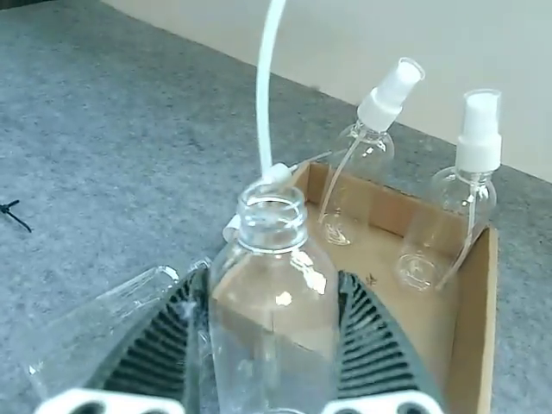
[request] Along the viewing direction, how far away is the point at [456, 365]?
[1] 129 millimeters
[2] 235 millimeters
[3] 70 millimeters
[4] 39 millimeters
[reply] 2
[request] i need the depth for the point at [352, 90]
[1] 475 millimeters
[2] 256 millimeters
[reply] 1
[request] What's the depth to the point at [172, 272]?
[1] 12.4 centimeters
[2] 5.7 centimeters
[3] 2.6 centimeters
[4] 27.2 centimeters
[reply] 4
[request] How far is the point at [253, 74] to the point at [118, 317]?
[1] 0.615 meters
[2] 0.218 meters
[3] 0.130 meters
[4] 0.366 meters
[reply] 4
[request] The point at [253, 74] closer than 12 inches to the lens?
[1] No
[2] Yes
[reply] 1
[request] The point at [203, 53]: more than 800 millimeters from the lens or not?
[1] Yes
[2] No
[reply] 2
